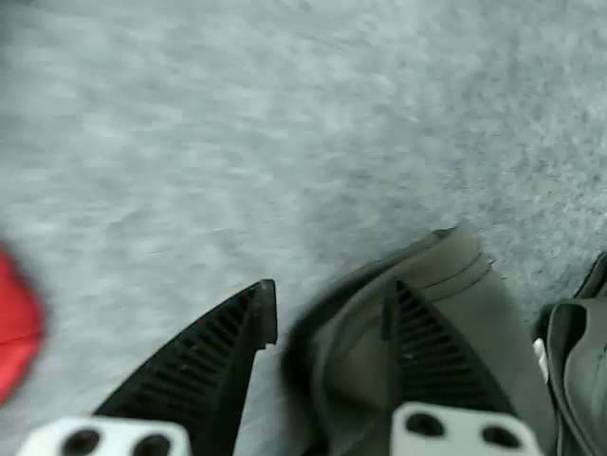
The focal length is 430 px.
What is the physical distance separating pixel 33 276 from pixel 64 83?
7.3cm

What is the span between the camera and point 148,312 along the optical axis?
17.8 cm

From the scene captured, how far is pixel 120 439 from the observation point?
2.81 inches

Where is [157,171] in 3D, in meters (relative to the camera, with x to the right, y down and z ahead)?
(-0.052, -0.020, 0.167)

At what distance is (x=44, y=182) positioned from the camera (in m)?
0.158

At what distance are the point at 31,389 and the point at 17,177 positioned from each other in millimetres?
87

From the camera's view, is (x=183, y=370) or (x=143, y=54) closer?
(x=183, y=370)

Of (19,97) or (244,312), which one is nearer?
(244,312)

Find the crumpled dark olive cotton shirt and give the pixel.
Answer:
(461, 284)

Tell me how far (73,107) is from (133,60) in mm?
27

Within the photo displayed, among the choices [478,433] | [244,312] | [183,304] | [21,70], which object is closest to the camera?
[478,433]

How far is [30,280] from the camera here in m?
0.165

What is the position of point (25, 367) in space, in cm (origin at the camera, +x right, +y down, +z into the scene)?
(-10.8, 5.8, 17.4)

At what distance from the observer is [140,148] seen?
16.4cm

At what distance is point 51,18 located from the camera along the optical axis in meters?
0.146

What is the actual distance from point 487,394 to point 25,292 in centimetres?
16.2

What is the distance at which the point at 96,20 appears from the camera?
0.148m

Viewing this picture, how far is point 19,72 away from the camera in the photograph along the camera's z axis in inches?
5.84
